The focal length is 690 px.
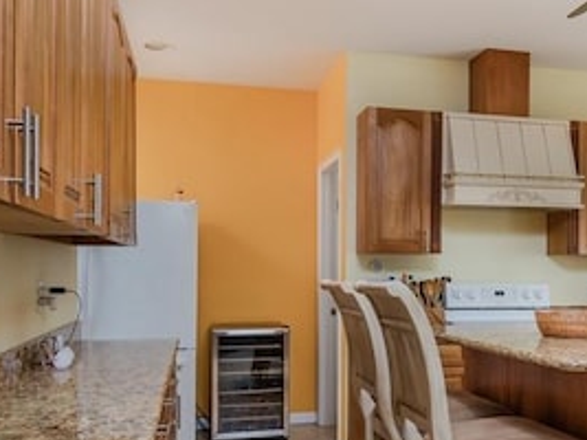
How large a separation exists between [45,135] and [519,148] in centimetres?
327

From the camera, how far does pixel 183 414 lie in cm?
452

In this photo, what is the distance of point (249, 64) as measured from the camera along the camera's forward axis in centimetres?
497

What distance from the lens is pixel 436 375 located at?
5.84ft

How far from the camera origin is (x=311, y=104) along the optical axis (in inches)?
222

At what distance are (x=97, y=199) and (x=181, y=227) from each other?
2.44m

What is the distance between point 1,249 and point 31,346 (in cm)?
49

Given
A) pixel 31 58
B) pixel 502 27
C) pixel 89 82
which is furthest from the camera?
pixel 502 27

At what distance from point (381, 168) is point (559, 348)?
2360mm

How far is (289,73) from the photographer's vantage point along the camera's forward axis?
515cm

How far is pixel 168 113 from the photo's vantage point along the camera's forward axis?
5445mm

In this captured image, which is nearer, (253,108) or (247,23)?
(247,23)

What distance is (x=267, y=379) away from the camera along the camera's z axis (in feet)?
16.4

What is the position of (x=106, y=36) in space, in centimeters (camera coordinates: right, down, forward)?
(-61, -61, 254)

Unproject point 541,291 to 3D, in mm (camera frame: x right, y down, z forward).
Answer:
(1695, 482, 4472)

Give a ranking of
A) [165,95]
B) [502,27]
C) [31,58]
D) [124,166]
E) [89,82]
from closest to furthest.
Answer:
1. [31,58]
2. [89,82]
3. [124,166]
4. [502,27]
5. [165,95]

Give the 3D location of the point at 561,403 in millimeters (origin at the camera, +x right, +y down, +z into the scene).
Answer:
(884, 602, 2118)

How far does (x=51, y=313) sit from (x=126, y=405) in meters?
1.60

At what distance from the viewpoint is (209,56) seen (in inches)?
190

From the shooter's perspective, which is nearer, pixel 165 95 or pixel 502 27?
pixel 502 27

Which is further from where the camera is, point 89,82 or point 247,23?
point 247,23

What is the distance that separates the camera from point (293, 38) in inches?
172
